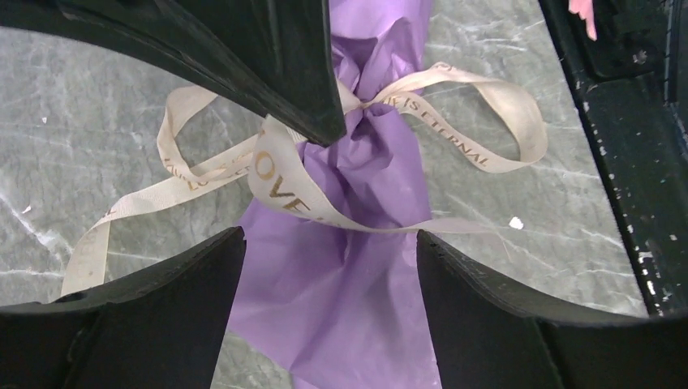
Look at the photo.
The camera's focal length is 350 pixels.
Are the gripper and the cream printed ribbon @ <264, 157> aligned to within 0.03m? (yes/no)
No.
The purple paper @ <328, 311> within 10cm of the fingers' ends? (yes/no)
Yes.
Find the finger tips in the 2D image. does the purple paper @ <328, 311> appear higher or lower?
Lower.
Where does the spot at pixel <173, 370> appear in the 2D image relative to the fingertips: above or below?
Below.
